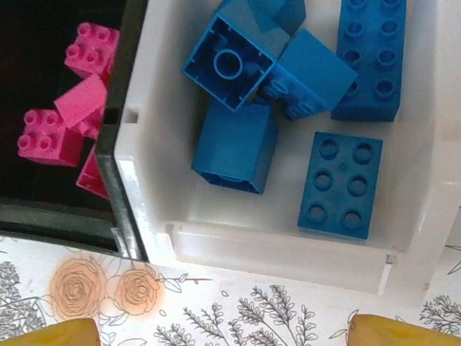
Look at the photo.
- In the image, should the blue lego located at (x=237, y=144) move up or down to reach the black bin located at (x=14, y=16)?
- up
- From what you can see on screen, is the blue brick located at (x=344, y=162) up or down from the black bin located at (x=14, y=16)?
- down
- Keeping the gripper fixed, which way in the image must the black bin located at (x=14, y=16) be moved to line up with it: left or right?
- right
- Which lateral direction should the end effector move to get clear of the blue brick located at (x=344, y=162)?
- left
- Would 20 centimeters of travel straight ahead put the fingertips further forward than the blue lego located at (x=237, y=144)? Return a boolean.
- true
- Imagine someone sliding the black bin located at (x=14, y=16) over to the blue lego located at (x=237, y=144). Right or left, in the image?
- right
